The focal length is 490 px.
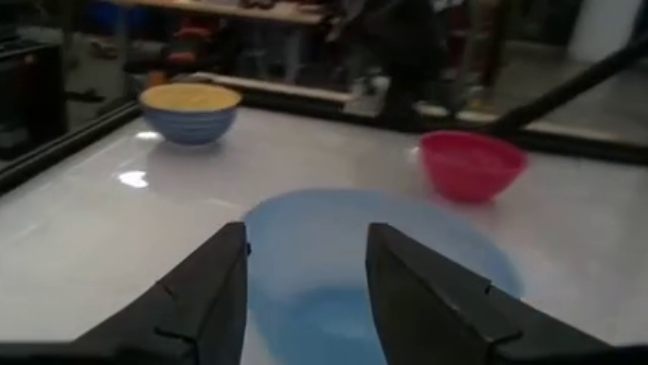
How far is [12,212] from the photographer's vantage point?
402 mm

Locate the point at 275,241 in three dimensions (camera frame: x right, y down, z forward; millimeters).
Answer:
(-36, 42, 347)

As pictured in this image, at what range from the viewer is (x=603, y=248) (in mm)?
488

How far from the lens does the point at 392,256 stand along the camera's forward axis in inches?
3.62

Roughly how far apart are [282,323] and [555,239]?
0.33 m

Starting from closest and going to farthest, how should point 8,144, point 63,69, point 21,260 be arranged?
point 21,260 → point 8,144 → point 63,69

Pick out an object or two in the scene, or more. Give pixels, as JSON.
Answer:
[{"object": "blue bowl", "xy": [359, 287]}]

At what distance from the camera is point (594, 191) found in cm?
61.3

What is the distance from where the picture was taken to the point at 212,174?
521mm

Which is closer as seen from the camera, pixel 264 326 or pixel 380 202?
pixel 264 326

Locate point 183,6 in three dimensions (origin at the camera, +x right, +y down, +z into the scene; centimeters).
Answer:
(-79.1, -98.9, 263.1)

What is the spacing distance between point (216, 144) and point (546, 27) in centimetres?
466.2

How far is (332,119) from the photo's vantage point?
73.4 centimetres

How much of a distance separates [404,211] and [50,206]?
12.24 inches

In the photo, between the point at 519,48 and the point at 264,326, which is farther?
the point at 519,48

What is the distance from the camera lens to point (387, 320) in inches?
3.74

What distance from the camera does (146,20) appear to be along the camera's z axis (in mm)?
3186

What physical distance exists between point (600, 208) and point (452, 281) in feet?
1.86
